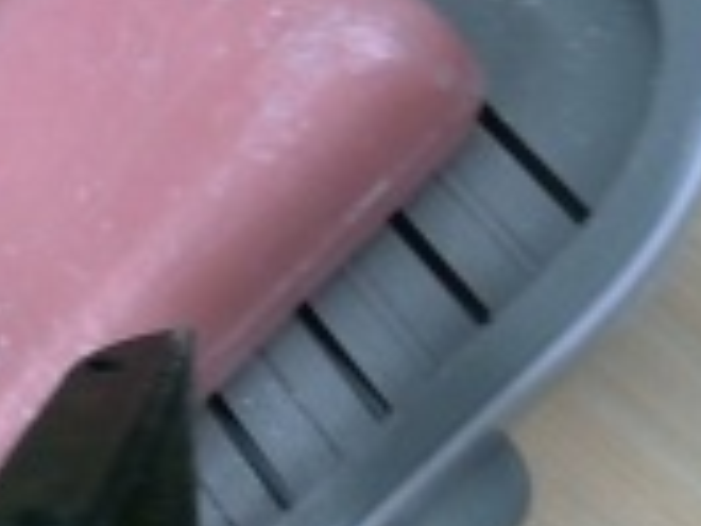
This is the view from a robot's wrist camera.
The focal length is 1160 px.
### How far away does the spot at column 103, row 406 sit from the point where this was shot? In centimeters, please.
8.7 centimetres

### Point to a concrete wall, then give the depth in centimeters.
I can't see the concrete wall here.

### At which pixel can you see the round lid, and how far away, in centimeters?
No round lid in view, so I can't say.

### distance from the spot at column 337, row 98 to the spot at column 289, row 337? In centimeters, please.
4.3 centimetres

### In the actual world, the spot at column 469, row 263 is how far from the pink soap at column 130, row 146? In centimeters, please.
5.1 centimetres

